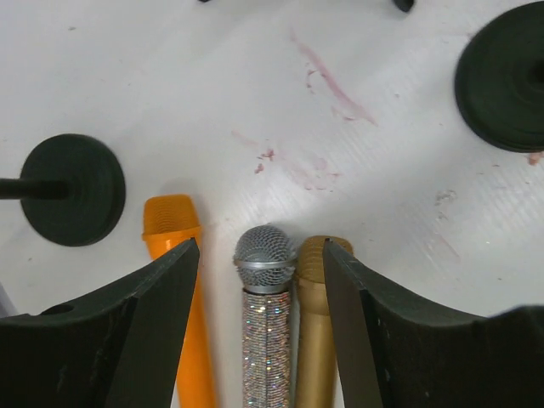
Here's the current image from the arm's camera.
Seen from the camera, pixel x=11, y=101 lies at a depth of 34.2 cm.
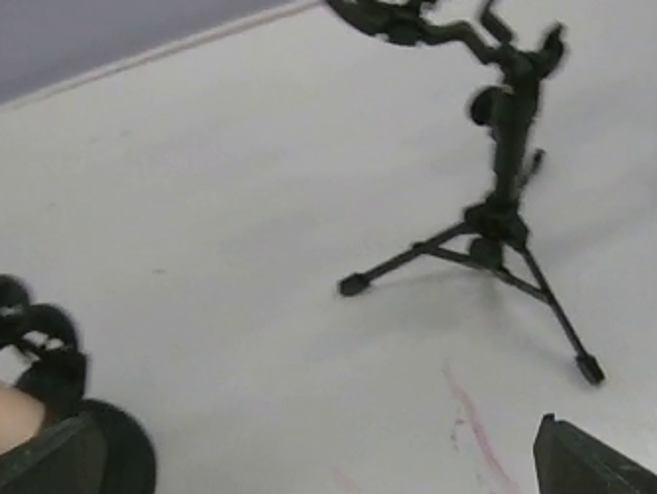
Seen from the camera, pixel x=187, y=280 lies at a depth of 56.1 cm.
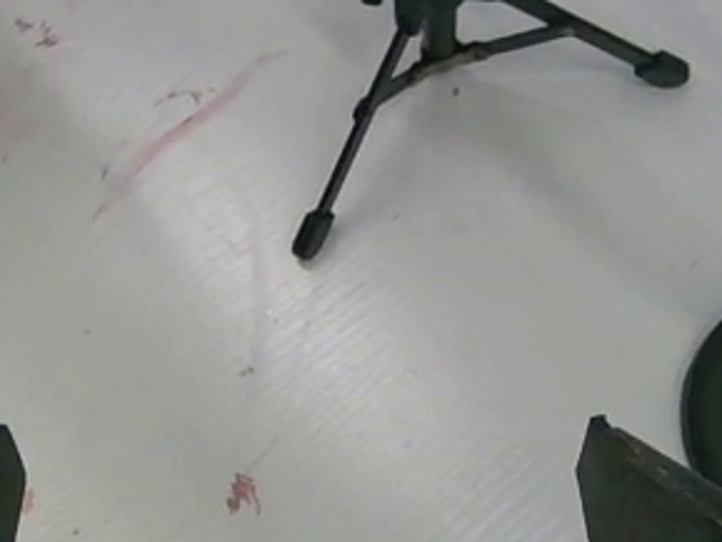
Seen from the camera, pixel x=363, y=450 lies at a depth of 39.1 cm.
